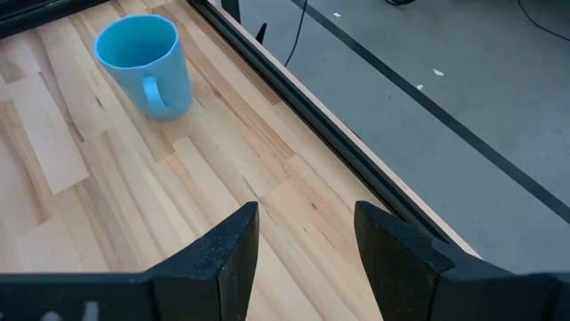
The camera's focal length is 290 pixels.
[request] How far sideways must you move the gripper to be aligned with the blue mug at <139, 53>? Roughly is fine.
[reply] 194 millimetres left
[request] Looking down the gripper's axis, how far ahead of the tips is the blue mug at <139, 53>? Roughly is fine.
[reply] 288 millimetres
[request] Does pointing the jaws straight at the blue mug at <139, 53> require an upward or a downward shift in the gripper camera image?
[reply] up
